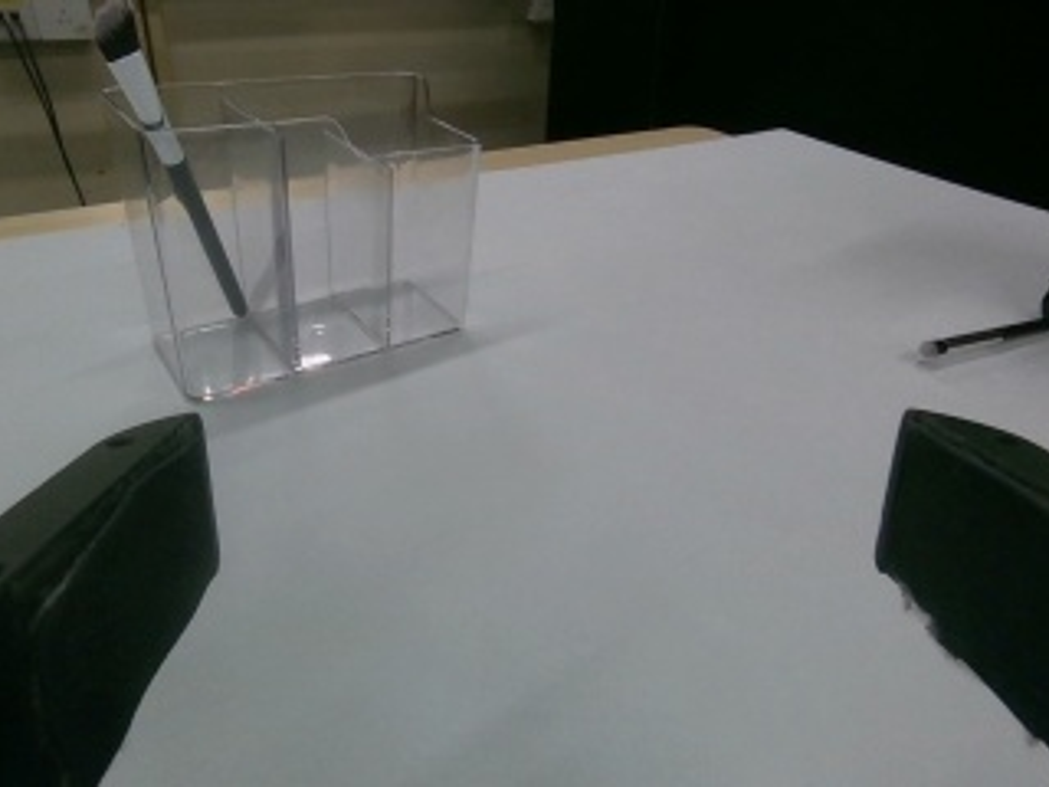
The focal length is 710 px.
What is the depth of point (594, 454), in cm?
26.3
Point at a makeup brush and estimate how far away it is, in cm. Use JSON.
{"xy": [116, 37], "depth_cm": 18.5}
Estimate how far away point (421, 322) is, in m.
0.311
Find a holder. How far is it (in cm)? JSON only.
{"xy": [329, 165], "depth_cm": 24.7}
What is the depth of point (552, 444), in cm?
26.6
